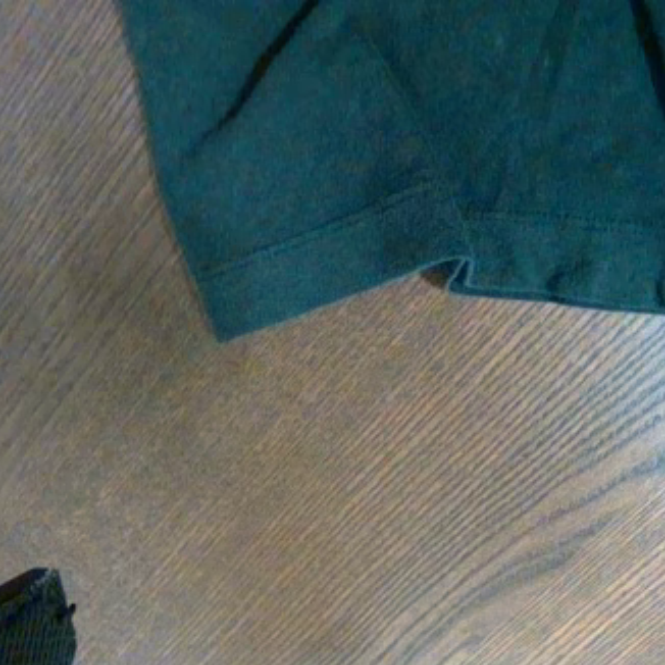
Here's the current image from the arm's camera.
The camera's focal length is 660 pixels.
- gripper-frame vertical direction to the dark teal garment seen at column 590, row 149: up
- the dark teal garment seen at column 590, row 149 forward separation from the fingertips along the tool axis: 5.3 in
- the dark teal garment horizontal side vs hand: right
